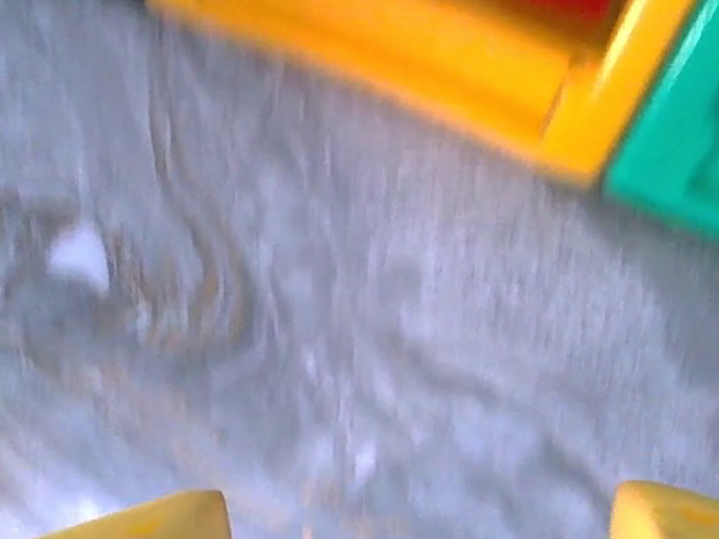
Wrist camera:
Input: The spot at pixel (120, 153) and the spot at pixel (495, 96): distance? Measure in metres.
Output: The direct distance between the spot at pixel (120, 153) and the spot at pixel (495, 96) works out to 0.118 m.
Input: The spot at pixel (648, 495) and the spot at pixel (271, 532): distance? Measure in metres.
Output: The direct distance between the spot at pixel (648, 495) and the spot at pixel (271, 532) works out to 0.143 m.
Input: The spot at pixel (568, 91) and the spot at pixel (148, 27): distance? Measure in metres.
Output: The direct distance between the spot at pixel (568, 91) and the spot at pixel (148, 27) works out to 0.132 m.
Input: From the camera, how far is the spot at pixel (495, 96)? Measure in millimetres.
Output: Seen from the camera, the spot at pixel (495, 96) lies at a depth of 154 mm.
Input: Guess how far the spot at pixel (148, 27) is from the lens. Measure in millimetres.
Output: The spot at pixel (148, 27) is at a depth of 212 mm.
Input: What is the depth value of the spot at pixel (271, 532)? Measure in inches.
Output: The spot at pixel (271, 532) sits 8.0 in from the camera.
